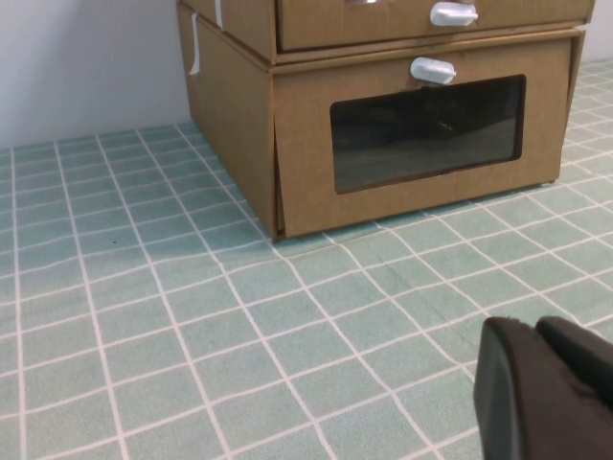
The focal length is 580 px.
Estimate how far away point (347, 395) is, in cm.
32.3
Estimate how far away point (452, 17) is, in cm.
42.6
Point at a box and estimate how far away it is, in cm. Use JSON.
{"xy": [327, 143], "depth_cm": 44.1}
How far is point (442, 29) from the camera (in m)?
0.439
